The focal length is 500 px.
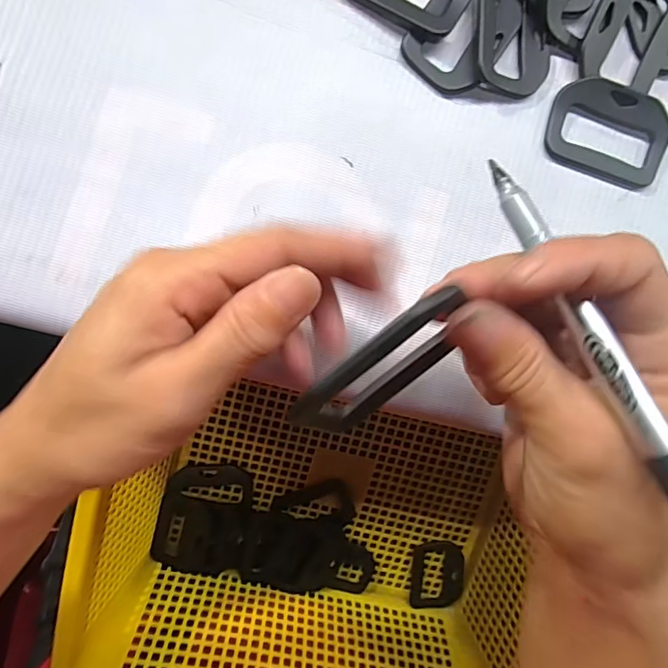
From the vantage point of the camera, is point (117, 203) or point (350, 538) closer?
point (117, 203)

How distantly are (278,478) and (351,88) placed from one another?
28.4cm

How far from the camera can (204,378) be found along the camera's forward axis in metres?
0.143

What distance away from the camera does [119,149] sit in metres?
0.213

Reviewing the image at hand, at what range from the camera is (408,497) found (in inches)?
15.59

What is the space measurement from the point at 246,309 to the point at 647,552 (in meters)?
0.137

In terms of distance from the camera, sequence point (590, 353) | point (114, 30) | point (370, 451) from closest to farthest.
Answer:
point (590, 353)
point (114, 30)
point (370, 451)

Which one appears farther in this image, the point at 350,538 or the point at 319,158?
the point at 350,538

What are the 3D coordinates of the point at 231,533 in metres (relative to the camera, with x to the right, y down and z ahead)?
(-0.079, 0.153, 0.393)

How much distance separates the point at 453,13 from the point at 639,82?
0.099 m

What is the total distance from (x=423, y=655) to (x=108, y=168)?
1.288 feet

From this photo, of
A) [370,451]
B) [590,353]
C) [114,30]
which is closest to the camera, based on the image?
[590,353]

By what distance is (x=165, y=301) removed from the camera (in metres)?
0.145

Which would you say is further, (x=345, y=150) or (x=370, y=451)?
(x=370, y=451)

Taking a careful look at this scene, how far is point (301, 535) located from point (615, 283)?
0.321 metres

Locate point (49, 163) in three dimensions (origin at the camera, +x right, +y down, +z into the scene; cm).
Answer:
(-12.2, -7.3, 21.1)

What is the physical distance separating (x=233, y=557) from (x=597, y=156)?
0.368 metres

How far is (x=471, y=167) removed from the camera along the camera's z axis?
0.231 metres

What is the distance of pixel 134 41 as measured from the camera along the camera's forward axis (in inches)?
8.30

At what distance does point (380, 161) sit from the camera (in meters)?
0.227

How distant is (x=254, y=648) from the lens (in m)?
0.355

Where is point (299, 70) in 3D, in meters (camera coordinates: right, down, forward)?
(-0.016, -0.121, 0.221)

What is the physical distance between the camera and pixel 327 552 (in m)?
0.400
